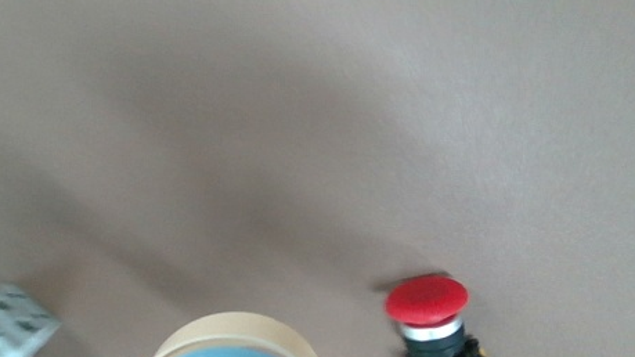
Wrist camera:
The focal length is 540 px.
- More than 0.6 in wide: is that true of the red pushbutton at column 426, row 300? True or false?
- True
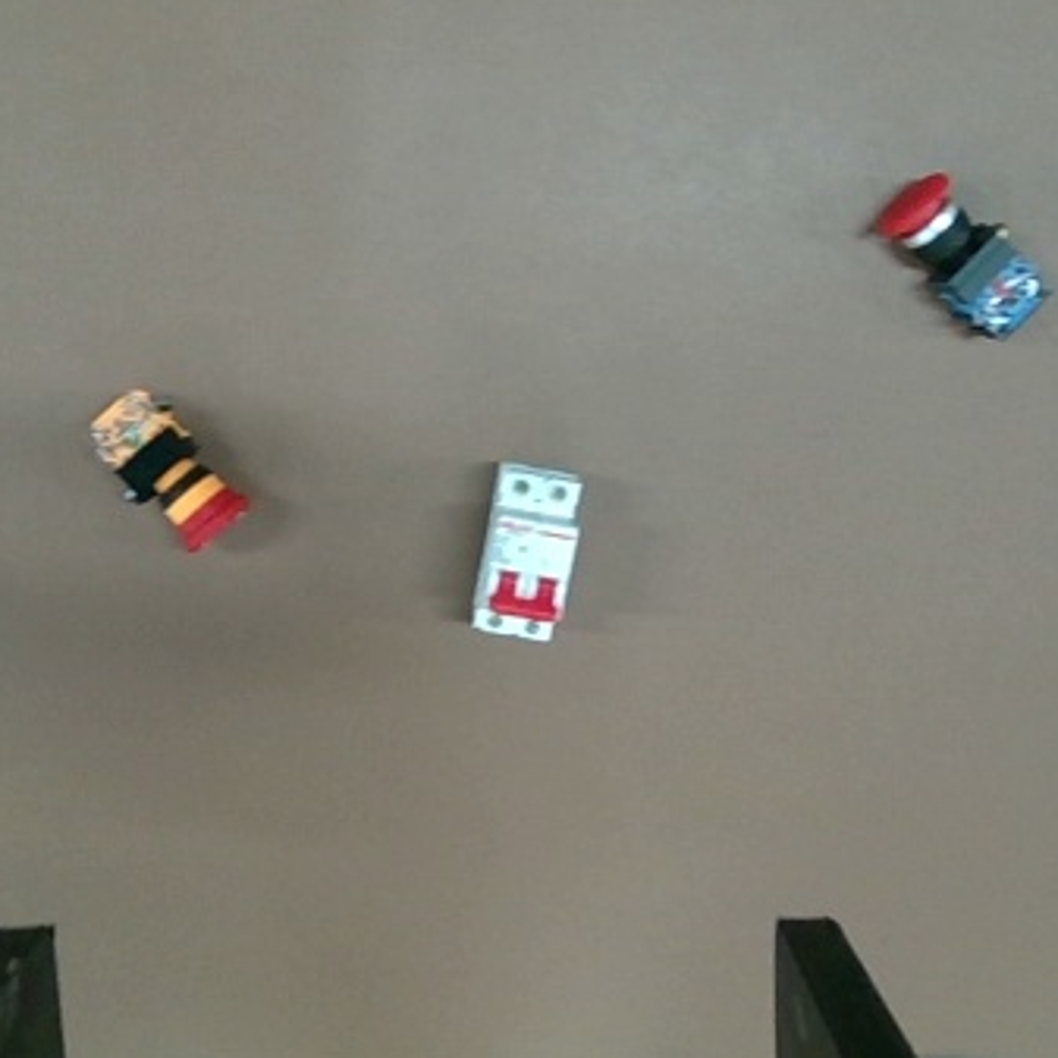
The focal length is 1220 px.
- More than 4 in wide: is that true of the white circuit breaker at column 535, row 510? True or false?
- False
